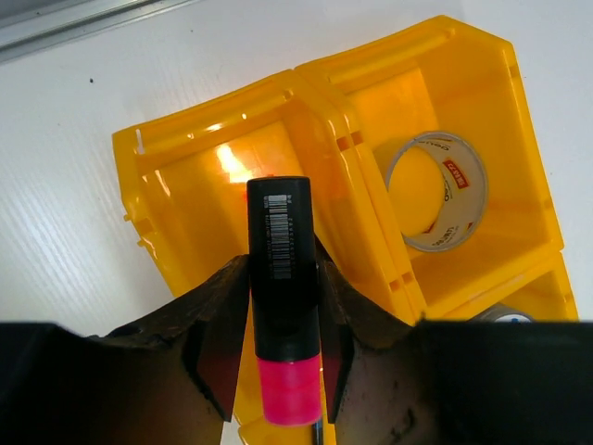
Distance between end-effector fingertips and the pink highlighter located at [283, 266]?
roughly 9 millimeters

